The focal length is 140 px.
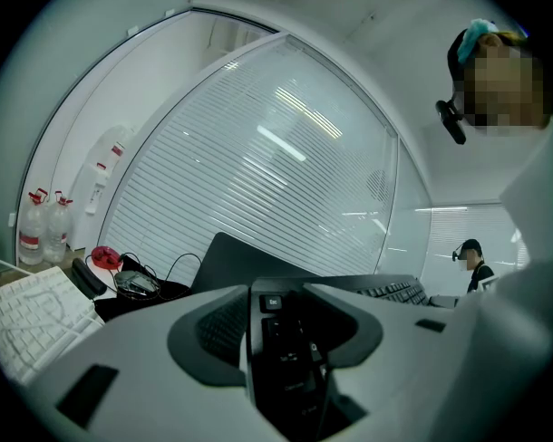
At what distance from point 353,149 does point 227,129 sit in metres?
0.626

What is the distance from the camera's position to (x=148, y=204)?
319 mm

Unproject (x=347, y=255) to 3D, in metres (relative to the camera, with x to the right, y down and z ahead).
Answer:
(0.337, 0.166, 0.596)

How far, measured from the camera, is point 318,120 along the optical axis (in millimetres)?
550

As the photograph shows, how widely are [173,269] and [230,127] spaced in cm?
50.5

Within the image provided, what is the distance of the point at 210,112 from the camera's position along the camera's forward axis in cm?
38.0

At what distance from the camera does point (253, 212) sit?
0.439m

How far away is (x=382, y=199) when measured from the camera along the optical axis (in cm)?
71.7

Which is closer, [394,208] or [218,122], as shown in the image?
[218,122]

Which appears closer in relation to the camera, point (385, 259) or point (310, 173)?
point (310, 173)

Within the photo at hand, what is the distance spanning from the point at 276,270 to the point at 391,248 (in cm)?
82.6

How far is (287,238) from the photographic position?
483 millimetres

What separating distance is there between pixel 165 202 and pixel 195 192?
0.321 ft

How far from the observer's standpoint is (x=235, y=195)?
1.370 ft

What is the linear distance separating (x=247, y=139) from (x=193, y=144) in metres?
0.181

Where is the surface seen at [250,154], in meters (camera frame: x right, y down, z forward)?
(-0.088, -0.229, 0.435)

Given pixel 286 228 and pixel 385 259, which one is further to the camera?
pixel 385 259

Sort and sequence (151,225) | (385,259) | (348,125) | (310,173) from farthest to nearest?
(385,259), (348,125), (310,173), (151,225)

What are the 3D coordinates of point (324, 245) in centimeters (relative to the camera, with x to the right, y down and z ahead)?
(19.7, 10.3, 54.4)

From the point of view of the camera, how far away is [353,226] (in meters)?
0.611

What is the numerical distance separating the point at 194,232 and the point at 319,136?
2.080 feet

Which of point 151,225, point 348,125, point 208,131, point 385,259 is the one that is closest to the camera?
point 151,225

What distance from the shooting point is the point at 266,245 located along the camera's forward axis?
1.491 feet
